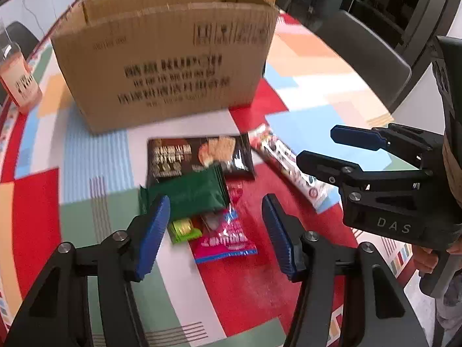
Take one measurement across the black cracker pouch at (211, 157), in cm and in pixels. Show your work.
True span ≈ 12.1 cm
Opposite edges: (147, 162), (251, 155)
Span in pixels = √((251 − 147)² + (162 − 155)²) = 104 px
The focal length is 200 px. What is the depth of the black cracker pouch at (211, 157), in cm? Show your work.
Depth = focal length × true span ÷ span in pixels = 200 × 12.1 ÷ 104 = 23.3 cm
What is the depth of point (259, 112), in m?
0.29
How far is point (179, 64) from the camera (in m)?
0.19
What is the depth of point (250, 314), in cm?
14.6
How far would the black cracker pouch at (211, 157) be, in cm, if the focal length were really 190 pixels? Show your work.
Depth = focal length × true span ÷ span in pixels = 190 × 12.1 ÷ 104 = 22.1 cm
